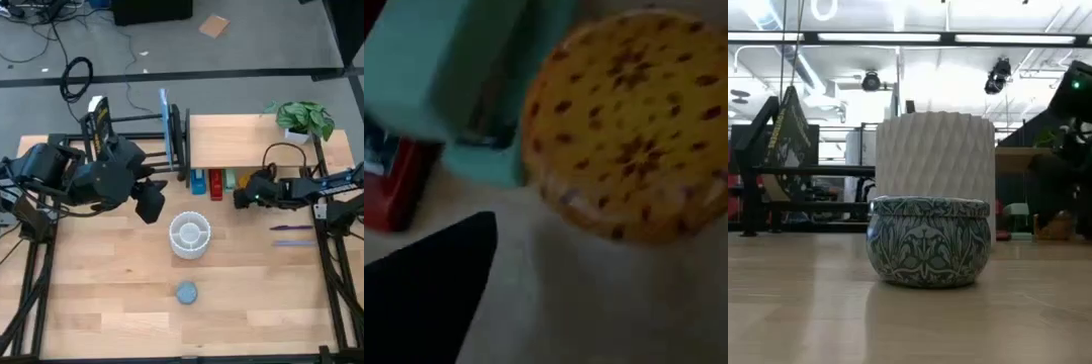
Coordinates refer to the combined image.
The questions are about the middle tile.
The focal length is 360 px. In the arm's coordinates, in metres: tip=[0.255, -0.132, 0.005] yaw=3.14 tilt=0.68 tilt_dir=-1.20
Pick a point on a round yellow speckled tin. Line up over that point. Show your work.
Round yellow speckled tin: pixel (642, 121)
Going straight down, the gripper lands at: (630, 228)
Error right in the picture ≈ 0.009 m
Error up in the picture ≈ 0.023 m
Picture right, in the arm's axes = (cos(yaw), sin(yaw)) = (cos(3.14), sin(3.14)) = (-1.000, 0.002)
Picture up, in the arm's axes = (-sin(yaw), cos(yaw)) = (-0.002, -1.000)
Move = error right × picture right + error up × picture up = 0.009 × (-1.000, 0.002) + 0.023 × (-0.002, -1.000) = (-0.009, -0.023) m
Goal = tip + move = (0.255, -0.132) + (-0.009, -0.023) = (0.246, -0.155) m
Length of the move = √((-0.009)² + (-0.023)²) = 0.025 m
Lined up before the move (within 0.02 m)? 0.025 ≥ 0.02, so no
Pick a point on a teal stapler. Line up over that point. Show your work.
Teal stapler: pixel (463, 66)
Going straight down, the gripper lands at: (630, 228)
Error right in the picture ≈ -0.039 m
Error up in the picture ≈ 0.042 m
Picture right, in the arm's axes = (cos(yaw), sin(yaw)) = (cos(3.14), sin(3.14)) = (-1.000, 0.002)
Picture up, in the arm's axes = (-sin(yaw), cos(yaw)) = (-0.002, -1.000)
Move = error right × picture right + error up × picture up = -0.039 × (-1.000, 0.002) + 0.042 × (-0.002, -1.000) = (0.039, -0.042) m
Goal = tip + move = (0.255, -0.132) + (0.039, -0.042) = (0.294, -0.174) m
Length of the move = √(0.039² + (-0.042)²) = 0.057 m
Lined up before the move (within 0.02 m)? 0.057 ≥ 0.02, so no
